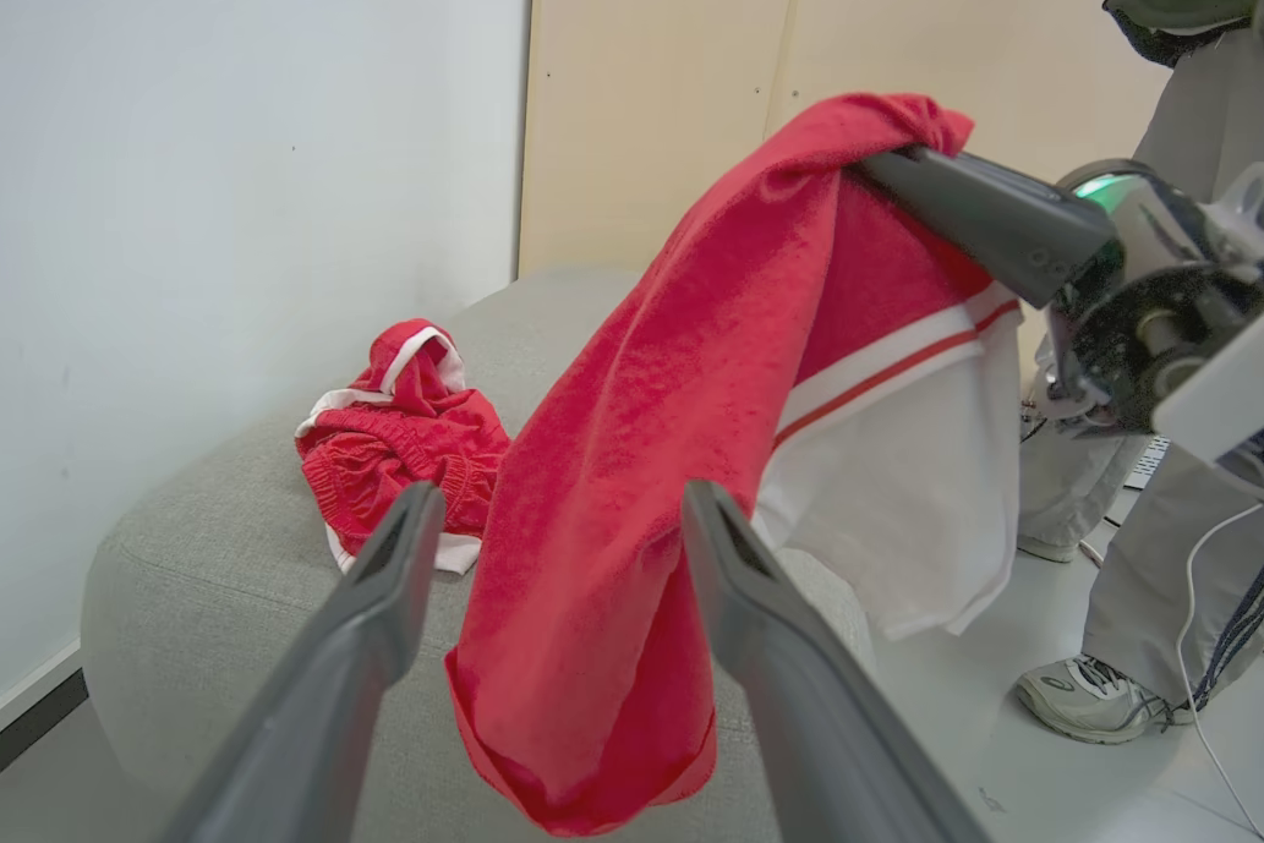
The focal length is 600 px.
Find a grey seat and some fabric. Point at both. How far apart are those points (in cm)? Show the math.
Grey seat: at (212, 570), depth: about 39.0 cm
Fabric: at (403, 430), depth: about 40.9 cm
Offset across the image: about 15.4 cm
Depth offset = 40.9 - 39.0 = 1.9 cm
Total distance = sqrt(offset across the image^2 + depth offset^2) = sqrt(15.4^2 + 1.9^2) = 15.5 cm
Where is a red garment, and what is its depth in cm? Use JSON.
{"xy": [794, 274], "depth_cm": 16.4}
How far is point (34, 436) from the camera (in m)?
0.555
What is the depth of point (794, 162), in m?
0.163
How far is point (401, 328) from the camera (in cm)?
40.9
